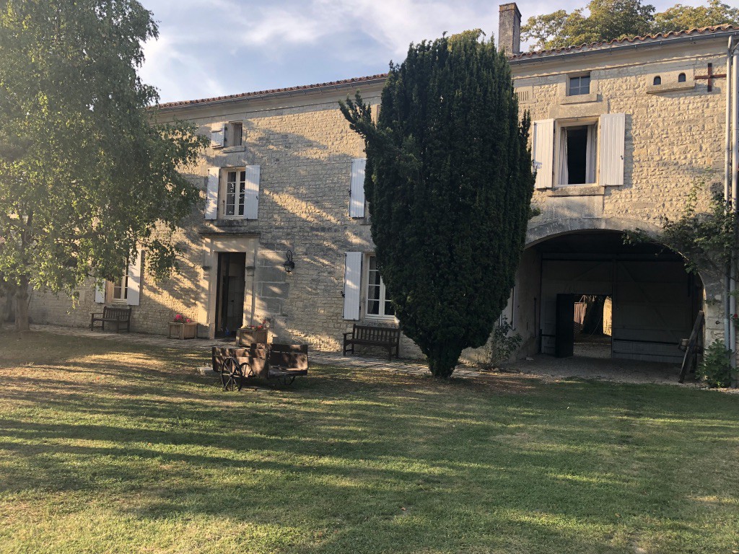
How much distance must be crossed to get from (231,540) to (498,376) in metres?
6.61

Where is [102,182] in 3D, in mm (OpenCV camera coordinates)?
(-4126, -1464, 7965)

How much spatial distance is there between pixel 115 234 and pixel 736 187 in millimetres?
9527

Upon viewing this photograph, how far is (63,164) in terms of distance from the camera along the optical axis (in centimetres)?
729

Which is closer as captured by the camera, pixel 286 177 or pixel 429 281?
pixel 429 281

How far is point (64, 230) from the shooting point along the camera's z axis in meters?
7.95

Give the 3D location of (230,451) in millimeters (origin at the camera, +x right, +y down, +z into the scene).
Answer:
(-1114, 1404, 4141)

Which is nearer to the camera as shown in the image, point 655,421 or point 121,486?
point 121,486

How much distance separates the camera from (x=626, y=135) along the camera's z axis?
884 cm

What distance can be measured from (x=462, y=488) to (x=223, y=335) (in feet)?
33.7

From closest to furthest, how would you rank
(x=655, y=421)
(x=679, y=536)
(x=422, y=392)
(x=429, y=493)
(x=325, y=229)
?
1. (x=679, y=536)
2. (x=429, y=493)
3. (x=655, y=421)
4. (x=422, y=392)
5. (x=325, y=229)

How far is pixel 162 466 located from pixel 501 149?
18.6 feet

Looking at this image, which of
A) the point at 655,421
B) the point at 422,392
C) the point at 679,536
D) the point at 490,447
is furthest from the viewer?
the point at 422,392

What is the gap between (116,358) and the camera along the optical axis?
8.80 metres

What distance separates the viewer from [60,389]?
6305 millimetres

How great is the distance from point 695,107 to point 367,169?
557 cm

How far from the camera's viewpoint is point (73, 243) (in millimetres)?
8320

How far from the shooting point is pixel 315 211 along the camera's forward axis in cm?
1117

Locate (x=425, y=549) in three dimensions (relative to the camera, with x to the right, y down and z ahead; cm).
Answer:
(29, 139, 263)

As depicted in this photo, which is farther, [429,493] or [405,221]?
[405,221]

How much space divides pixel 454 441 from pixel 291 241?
7.49 metres

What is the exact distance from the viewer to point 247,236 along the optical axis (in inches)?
467

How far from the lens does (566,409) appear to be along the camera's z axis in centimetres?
625
